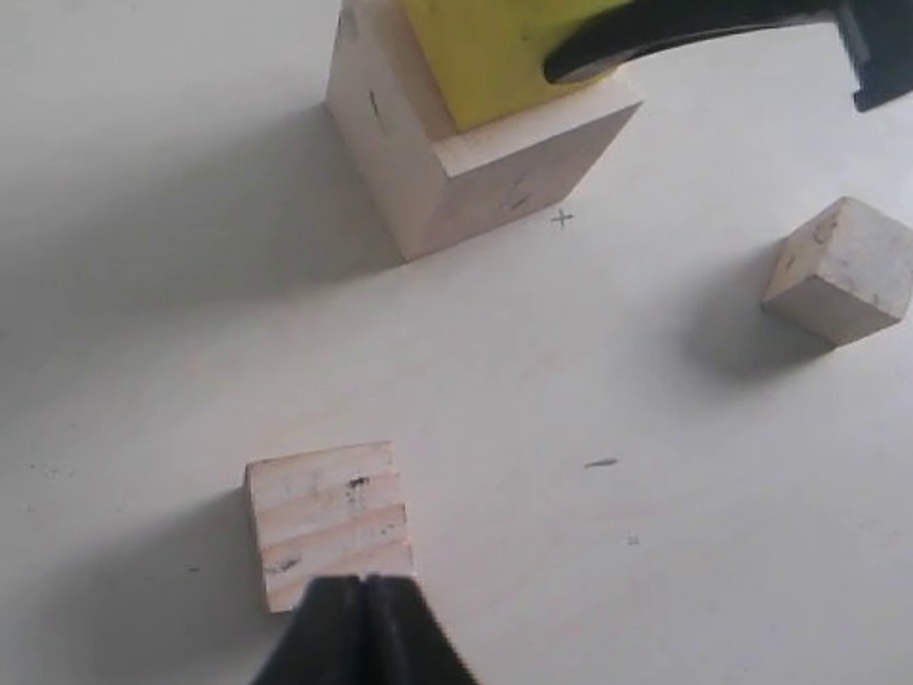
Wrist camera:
**Question:** Planning a pinch grasp: is the small cube near (849, 269) narrower than the 11 centimetres finger gap?
1) Yes 2) No
**Answer:** 1

**Question:** Determine whether the medium pale wood cube near (330, 514) or the small cube near (849, 269) is closer to the camera.
1) the small cube 2) the medium pale wood cube
**Answer:** 2

**Question:** how far the medium pale wood cube near (330, 514) from the small cube near (849, 269)
1) 32 centimetres 2) 44 centimetres 3) 22 centimetres 4) 16 centimetres
**Answer:** 3

